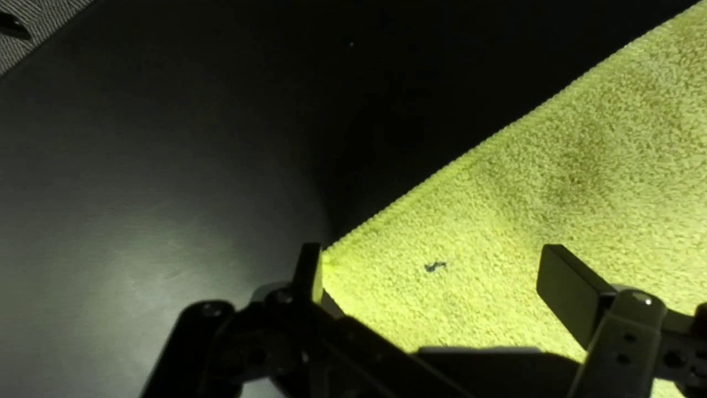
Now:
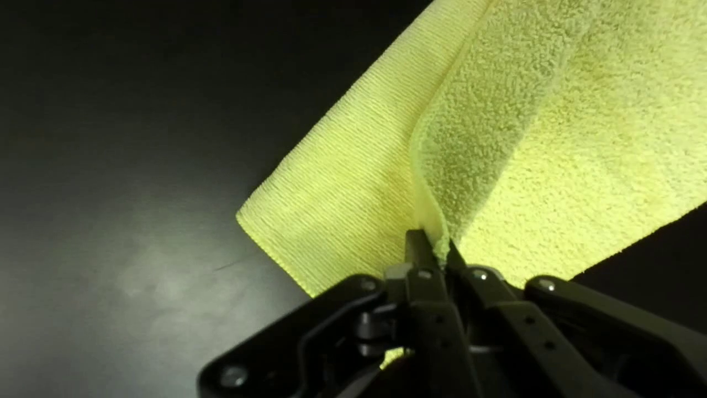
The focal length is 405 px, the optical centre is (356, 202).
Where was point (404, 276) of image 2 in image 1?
on the gripper
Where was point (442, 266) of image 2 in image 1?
on the gripper
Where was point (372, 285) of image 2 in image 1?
on the gripper
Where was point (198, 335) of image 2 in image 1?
out of view
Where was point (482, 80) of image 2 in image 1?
hidden
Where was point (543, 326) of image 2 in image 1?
on the gripper
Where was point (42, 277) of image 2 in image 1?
out of view
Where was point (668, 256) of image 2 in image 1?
out of view
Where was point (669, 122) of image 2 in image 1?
out of view
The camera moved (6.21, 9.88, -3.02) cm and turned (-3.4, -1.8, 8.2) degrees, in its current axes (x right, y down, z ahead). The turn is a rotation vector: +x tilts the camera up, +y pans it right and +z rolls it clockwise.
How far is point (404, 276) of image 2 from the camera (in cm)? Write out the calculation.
In image 1: it moves with the camera, so can't triangulate
Depth by eye ≈ 13.2 cm
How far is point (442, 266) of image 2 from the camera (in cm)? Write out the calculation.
In image 1: it moves with the camera, so can't triangulate
Depth by eye ≈ 15.4 cm
